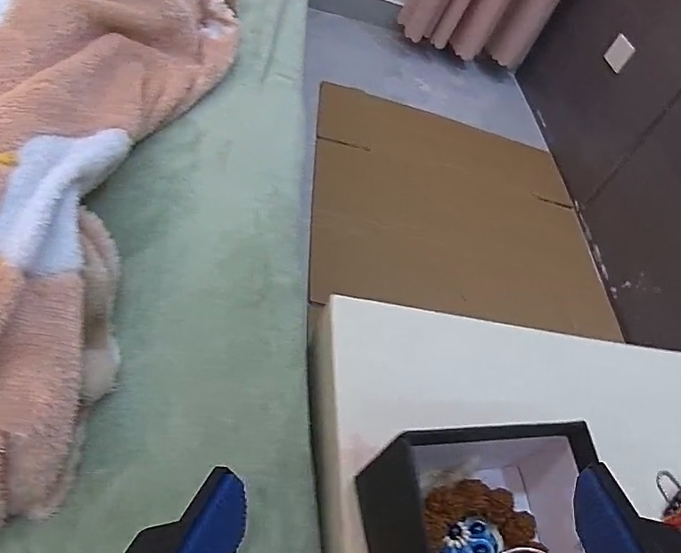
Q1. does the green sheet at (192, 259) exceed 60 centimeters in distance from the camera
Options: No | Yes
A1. No

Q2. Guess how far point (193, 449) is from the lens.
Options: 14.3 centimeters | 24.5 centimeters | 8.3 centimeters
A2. 24.5 centimeters

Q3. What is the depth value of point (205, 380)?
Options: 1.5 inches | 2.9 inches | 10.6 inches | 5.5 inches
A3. 10.6 inches

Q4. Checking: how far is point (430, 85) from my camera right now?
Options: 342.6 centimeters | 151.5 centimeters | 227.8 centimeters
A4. 151.5 centimeters

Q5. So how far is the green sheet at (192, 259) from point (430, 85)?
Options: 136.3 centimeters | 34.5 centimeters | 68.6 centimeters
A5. 136.3 centimeters

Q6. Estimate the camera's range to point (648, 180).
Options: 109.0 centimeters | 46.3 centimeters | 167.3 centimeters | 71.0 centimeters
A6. 109.0 centimeters

